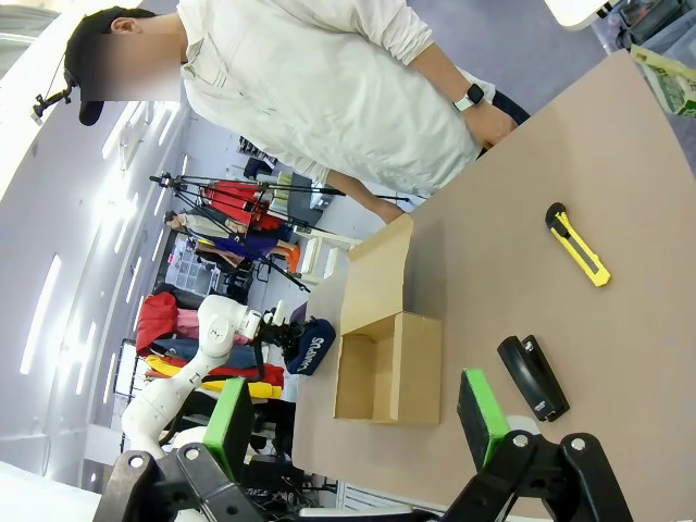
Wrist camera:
closer one (the spot at 531,448, the spot at 571,392)	The spot at 531,448.
viewer distance to the spot at 331,212	13.2 feet.
the spot at 414,462 z distance from camera	2.1 feet.
the spot at 414,462 ↔ the spot at 331,212 distance	11.6 feet.
